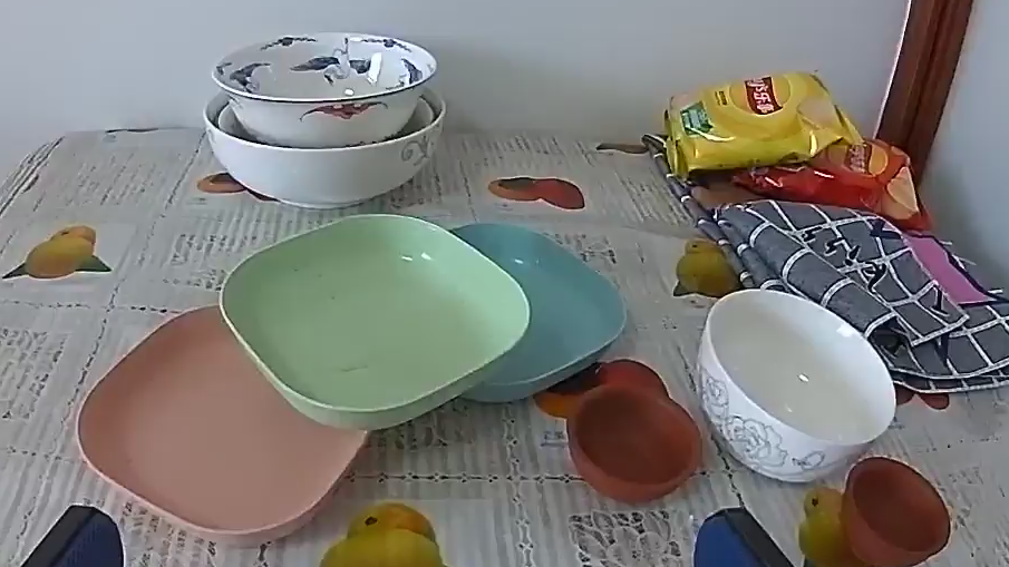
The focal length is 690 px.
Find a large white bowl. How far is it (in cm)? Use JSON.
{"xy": [294, 174], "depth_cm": 48.0}
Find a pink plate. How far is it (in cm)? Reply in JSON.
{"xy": [183, 426], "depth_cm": 34.3}
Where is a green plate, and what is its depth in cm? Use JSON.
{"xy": [375, 320], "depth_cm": 38.1}
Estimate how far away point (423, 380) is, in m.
0.34
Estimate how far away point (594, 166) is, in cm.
62.5
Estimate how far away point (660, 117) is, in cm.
67.4
